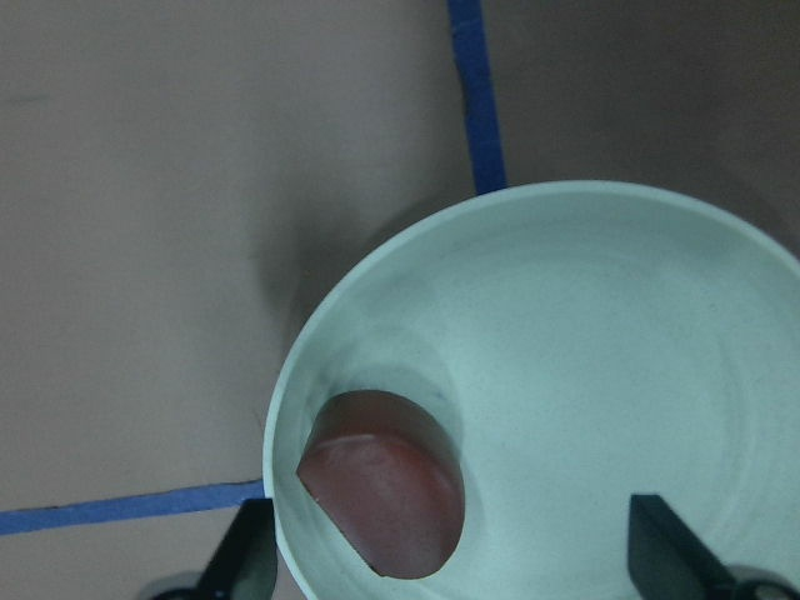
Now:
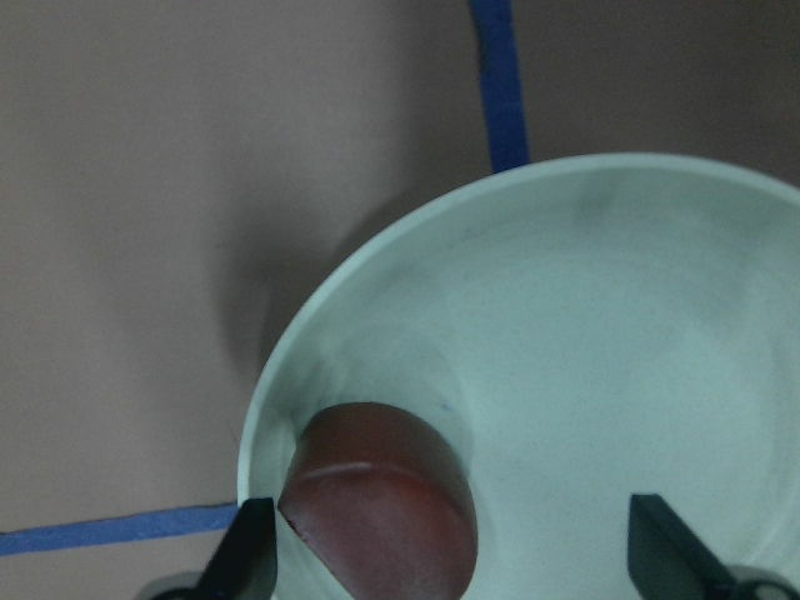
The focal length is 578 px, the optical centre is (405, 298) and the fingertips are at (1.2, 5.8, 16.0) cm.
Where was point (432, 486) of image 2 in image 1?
[425, 456]
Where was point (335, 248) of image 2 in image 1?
[346, 258]
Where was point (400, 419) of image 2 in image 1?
[401, 404]
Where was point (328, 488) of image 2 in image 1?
[337, 455]
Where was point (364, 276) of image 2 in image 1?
[369, 280]
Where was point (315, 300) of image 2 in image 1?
[329, 300]
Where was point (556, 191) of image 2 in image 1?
[527, 211]
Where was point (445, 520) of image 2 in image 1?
[437, 484]
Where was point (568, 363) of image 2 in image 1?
[543, 357]
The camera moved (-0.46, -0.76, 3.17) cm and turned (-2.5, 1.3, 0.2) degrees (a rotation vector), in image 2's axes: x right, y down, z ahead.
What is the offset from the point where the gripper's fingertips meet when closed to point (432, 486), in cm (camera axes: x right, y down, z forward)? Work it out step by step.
Same point in image 1: (425, 456)
Lens distortion: small
With the camera's turn undone = (425, 456) rotated by (2.5, -1.3, -0.2) degrees = (412, 429)
Disparity in y = 429 − 486 = -57 px
Pixels from centre = 429 − 298 = 131 px
Depth = (focal length × move down − pixels from centre × move ahead) / disparity = (578 × (-0.76) − 131 × 3.17) / (-57) = (-439.28 − 415.27) / (-57) = -854.55 / (-57) = 15.0 cm
Right of the camera = (x − centre x) × depth / focal length = (432 − 405) × 15.0 / 578 = 0.7 cm
Down from the camera = (y − centre y) × depth / focal length = (486 − 298) × 15.0 / 578 = 4.9 cm
From the fingertips = (right, down, depth) − fingertips = (0.7, 4.9, 15.0) − (1.2, 5.8, 16.0) = (-0.5, -0.9, -1.0) cm
Between the fingers? maybe
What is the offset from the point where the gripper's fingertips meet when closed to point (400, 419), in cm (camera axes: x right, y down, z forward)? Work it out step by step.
Same point in image 1: (401, 404)
Lens distortion: small
With the camera's turn undone = (401, 404) rotated by (2.5, -1.3, -0.2) degrees = (388, 378)
Disparity in y = 378 − 419 = -41 px
Pixels from centre = 378 − 298 = 80 px
Depth = (focal length × move down − pixels from centre × move ahead) / disparity = (578 × (-0.76) − 80 × 3.17) / (-41) = (-439.28 − 253.6) / (-41) = -692.88 / (-41) = 16.9 cm
Right of the camera = (x − centre x) × depth / focal length = (400 − 405) × 16.9 / 578 = -0.1 cm
Down from the camera = (y − centre y) × depth / focal length = (419 − 298) × 16.9 / 578 = 3.5 cm
From the fingertips = (right, down, depth) − fingertips = (-0.1, 3.5, 16.9) − (1.2, 5.8, 16.0) = (-1.3, -2.3, 0.9) cm
Between the fingers? no
